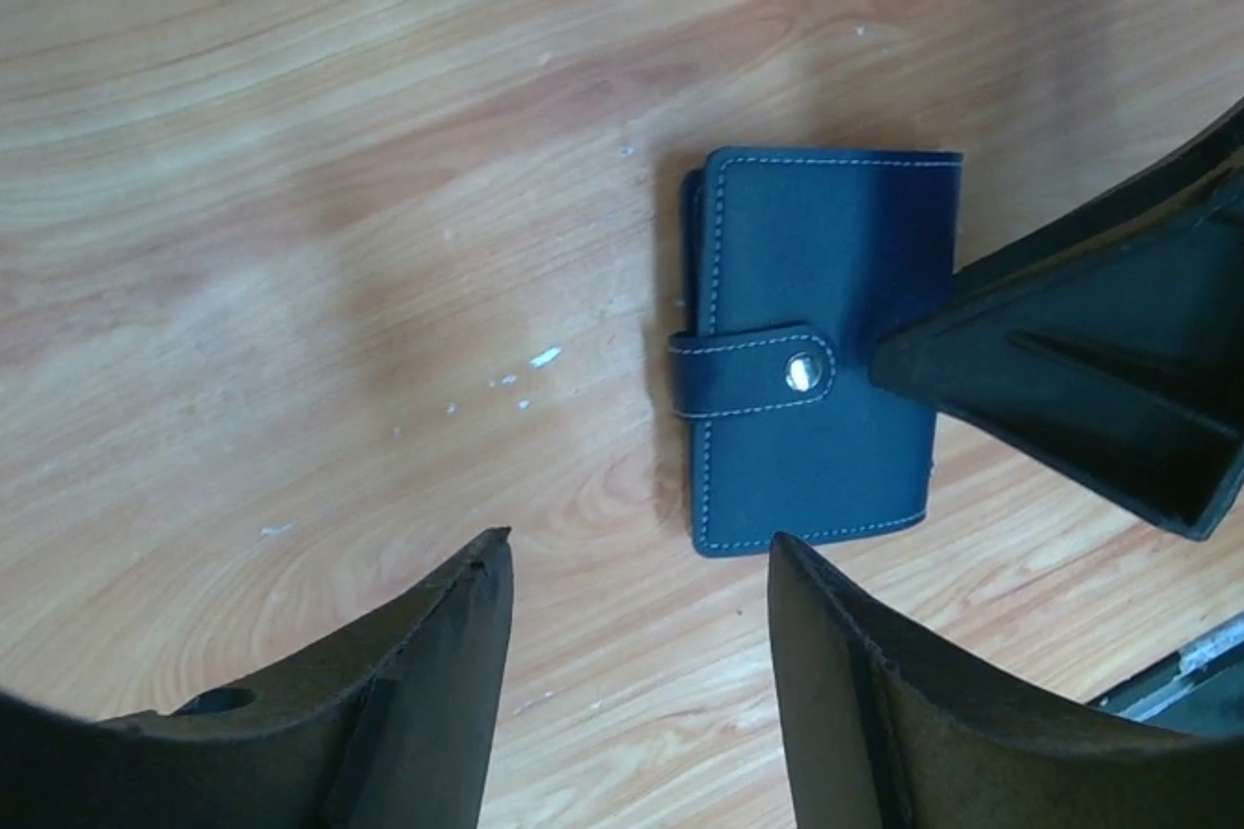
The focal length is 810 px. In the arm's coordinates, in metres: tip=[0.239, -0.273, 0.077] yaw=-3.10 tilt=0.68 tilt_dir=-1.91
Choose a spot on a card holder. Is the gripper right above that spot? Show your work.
Card holder: at (811, 354)
Spot straight below the gripper: (563, 451)
Offset right in the picture ≈ 0.059 m
Offset up in the picture ≈ 0.028 m
Picture right, in the arm's axes = (cos(yaw), sin(yaw)) = (cos(-3.10), sin(-3.10)) = (-0.999, -0.042)
Picture up, in the arm's axes = (-sin(yaw), cos(yaw)) = (0.042, -0.999)
Move = offset right × picture right + offset up × picture up = 0.059 × (-0.999, -0.042) + 0.028 × (0.042, -0.999) = (-0.058, -0.030) m
Target = tip + move = (0.239, -0.273) + (-0.058, -0.030) = (0.181, -0.303) m
Distance to move = √((-0.058)² + (-0.030)²) = 0.065 m
Lined up (within 0.02 m)? 0.065 ≥ 0.02, so no
